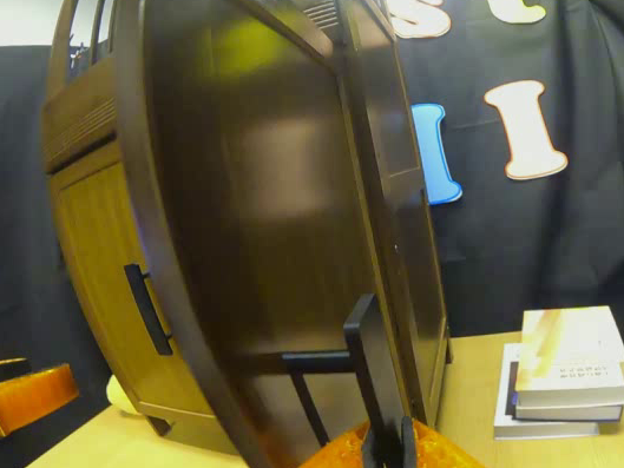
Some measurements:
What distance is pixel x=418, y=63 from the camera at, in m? It's roughly 0.404 m from the lens.
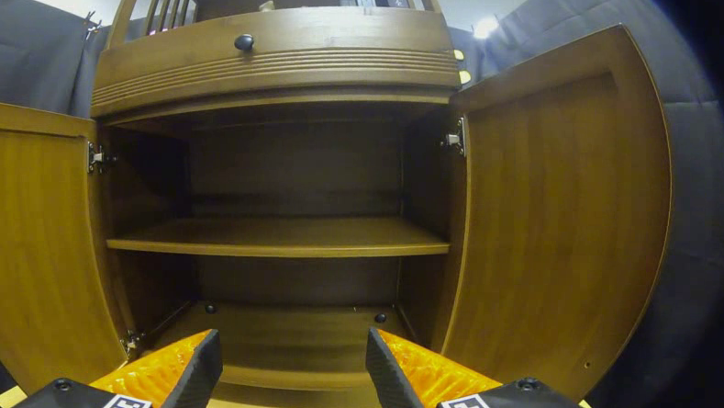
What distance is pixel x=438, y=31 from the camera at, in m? It's roughly 0.343 m from the lens.
